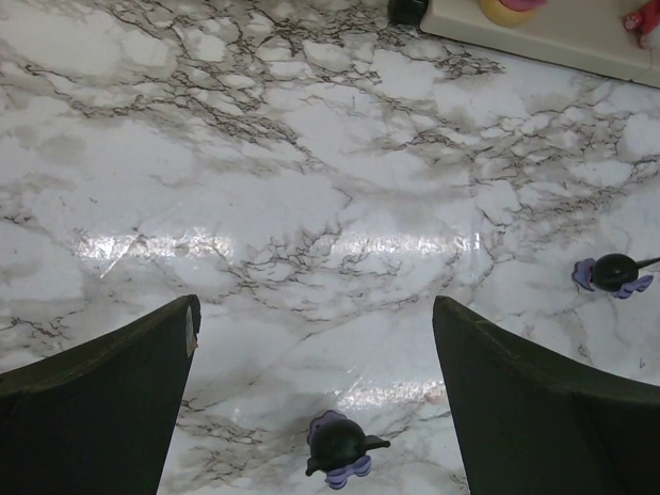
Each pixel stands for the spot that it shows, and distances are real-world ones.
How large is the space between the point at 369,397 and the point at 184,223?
0.618 ft

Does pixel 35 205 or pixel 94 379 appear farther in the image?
pixel 35 205

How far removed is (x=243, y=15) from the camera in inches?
12.72

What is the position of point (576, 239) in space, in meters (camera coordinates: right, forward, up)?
(0.227, 0.381, 0.007)

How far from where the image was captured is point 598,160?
0.40m

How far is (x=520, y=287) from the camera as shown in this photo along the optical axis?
0.36 meters

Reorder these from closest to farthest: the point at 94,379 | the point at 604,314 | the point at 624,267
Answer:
the point at 94,379, the point at 624,267, the point at 604,314

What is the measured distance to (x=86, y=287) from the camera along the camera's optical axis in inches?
10.90

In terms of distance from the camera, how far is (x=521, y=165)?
0.37m

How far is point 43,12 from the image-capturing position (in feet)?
0.94

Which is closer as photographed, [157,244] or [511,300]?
[157,244]

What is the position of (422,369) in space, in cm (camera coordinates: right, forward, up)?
(7.4, 33.1, -9.7)

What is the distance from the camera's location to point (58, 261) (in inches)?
10.80

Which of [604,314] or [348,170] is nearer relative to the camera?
[348,170]

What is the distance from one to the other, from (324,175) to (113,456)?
259 mm

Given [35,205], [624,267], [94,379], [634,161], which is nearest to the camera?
[94,379]

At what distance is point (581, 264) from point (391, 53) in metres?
0.25

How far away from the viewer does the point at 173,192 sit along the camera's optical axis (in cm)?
29.7

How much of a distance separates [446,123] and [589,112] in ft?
0.52

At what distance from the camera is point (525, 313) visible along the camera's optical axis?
14.15 inches

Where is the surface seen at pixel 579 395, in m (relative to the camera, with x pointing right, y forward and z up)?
(0.037, 0.061, -0.022)

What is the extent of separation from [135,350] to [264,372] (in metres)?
0.21

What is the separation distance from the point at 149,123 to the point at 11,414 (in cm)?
27.2
